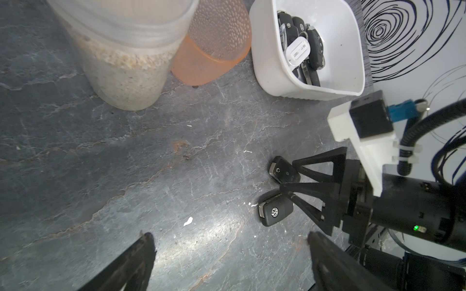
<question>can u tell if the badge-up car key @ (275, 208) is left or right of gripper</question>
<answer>Right</answer>
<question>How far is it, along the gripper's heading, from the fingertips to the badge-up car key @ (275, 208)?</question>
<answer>111 millimeters</answer>
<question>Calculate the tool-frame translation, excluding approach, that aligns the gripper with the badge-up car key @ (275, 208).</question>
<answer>Right 65 millimeters, then down 94 millimeters</answer>
